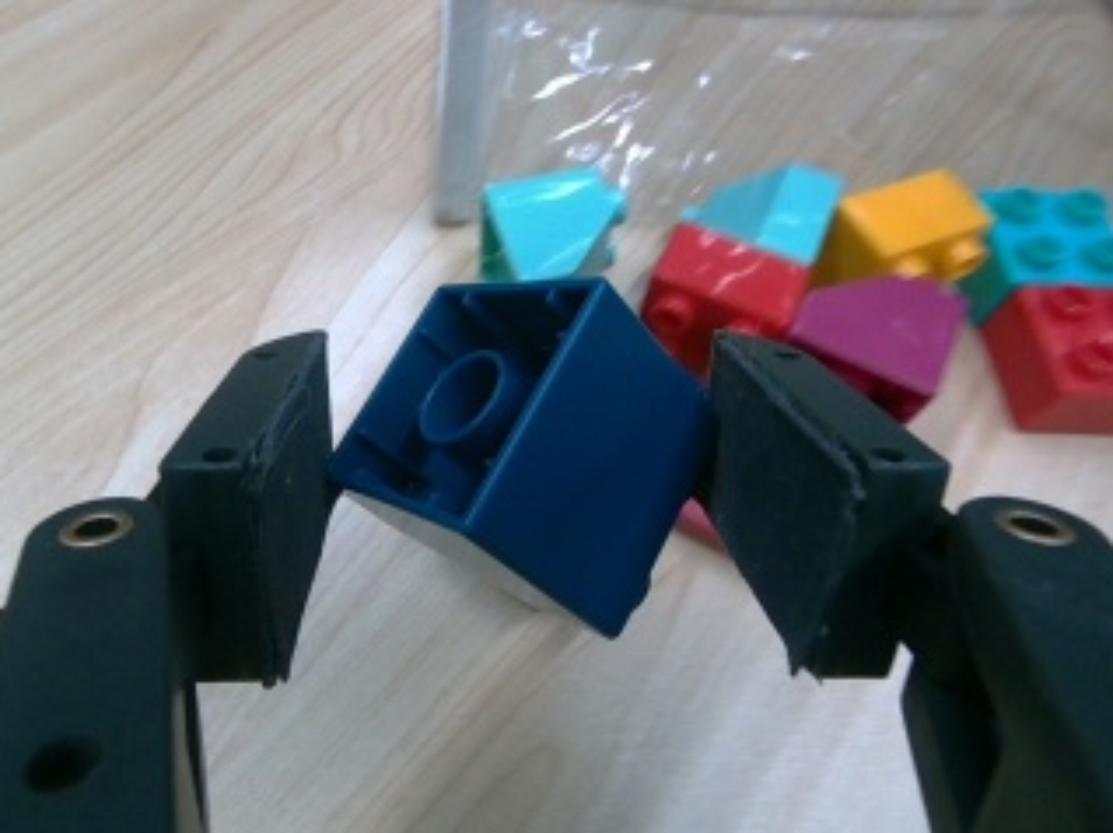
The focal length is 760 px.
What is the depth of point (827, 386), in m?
0.092
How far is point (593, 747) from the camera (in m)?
0.149
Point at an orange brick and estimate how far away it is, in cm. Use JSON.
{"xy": [911, 218], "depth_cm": 17.7}
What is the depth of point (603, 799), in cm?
14.5
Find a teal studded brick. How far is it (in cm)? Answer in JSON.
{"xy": [1065, 222], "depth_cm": 19.4}
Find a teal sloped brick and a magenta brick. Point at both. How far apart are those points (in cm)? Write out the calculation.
Teal sloped brick: pixel (547, 222), depth ≈ 17.6 cm
Magenta brick: pixel (880, 330), depth ≈ 16.0 cm
Gap in the image plane ≈ 7.4 cm
Depth gap = 17.6 - 16.0 = 1.6 cm
Straight-line distance = √(gap in the image plane² + depth gap²) = √(7.4² + 1.6²) = 7.6 cm
